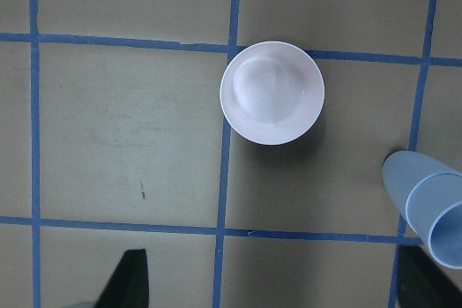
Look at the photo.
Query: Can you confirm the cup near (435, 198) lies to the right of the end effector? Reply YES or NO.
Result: YES
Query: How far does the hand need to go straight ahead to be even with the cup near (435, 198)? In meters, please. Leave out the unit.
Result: 0.226
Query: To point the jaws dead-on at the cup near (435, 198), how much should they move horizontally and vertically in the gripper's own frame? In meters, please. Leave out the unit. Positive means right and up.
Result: (0.177, -0.052)
